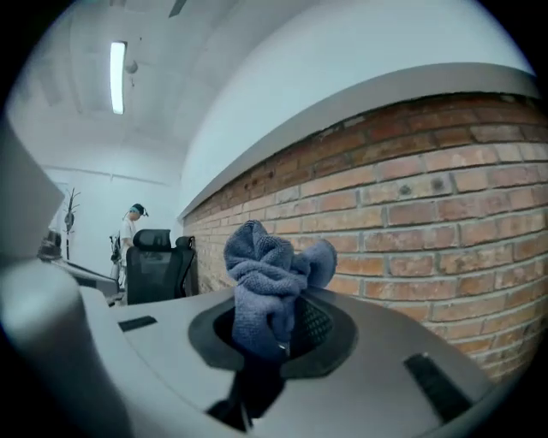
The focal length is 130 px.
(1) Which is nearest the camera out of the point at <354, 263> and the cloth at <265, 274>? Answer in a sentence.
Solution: Comparing the point at <354, 263> with the cloth at <265, 274>, the nearer to the camera is the cloth at <265, 274>.
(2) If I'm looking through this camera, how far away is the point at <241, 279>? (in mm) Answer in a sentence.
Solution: The photo places the point at <241, 279> at a depth of 74 mm.
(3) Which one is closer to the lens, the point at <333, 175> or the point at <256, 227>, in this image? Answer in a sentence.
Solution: Looking at the point at <333, 175> and the point at <256, 227>, what sits nearer the lens is the point at <256, 227>.
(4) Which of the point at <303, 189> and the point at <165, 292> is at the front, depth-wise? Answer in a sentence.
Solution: Of the point at <303, 189> and the point at <165, 292>, the one in front from the camera's view is the point at <303, 189>.
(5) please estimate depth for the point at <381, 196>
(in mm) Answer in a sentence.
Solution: The photo places the point at <381, 196> at a depth of 271 mm.
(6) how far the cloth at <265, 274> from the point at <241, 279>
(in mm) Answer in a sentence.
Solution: The point at <241, 279> lies at a distance from the cloth at <265, 274> of about 16 mm.
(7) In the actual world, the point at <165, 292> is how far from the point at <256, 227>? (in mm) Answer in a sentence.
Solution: The actual distance between the point at <165, 292> and the point at <256, 227> is close to 1125 mm.
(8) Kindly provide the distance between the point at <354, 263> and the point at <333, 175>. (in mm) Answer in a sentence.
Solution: The point at <354, 263> and the point at <333, 175> are 258 mm apart.
